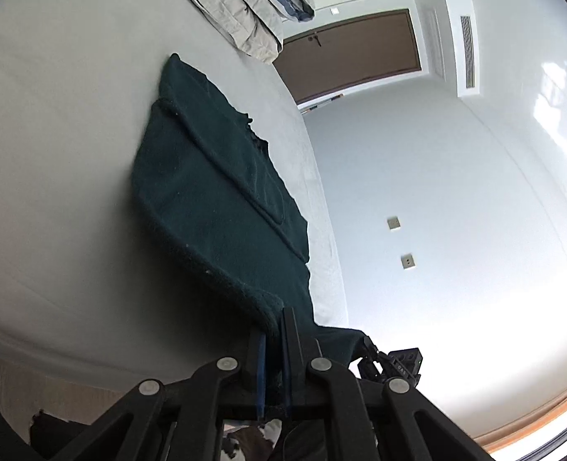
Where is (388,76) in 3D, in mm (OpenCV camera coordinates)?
(1523, -2215, 2935)

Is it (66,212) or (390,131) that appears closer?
(66,212)

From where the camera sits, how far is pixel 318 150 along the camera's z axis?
2.892m

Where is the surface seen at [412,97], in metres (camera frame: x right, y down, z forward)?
(1.679, -1.743, 2.673)

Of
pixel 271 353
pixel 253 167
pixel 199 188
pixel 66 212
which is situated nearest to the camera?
pixel 271 353

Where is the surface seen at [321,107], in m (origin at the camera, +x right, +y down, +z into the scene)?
(0.567, -1.785, 3.344)

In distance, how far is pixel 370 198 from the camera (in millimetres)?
2244

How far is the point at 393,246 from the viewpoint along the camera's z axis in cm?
191.5

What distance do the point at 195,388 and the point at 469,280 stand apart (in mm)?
2059

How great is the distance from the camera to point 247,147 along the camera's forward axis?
0.475m

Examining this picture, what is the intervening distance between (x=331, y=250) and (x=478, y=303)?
1338mm

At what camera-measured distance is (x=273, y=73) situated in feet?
4.500

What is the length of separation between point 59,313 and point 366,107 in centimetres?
350.9

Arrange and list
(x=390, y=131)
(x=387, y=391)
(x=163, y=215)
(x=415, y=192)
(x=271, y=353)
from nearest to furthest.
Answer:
1. (x=387, y=391)
2. (x=271, y=353)
3. (x=163, y=215)
4. (x=415, y=192)
5. (x=390, y=131)

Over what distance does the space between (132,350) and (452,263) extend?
6.694ft

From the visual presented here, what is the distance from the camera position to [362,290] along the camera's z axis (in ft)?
6.123

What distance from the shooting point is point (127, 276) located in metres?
0.181

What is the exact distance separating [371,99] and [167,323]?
358.7 centimetres

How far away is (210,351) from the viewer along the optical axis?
237 mm

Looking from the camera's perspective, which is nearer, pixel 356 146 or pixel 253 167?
pixel 253 167

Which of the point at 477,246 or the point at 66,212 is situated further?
the point at 477,246

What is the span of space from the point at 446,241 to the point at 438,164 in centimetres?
82.5

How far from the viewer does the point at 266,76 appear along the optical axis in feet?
3.596
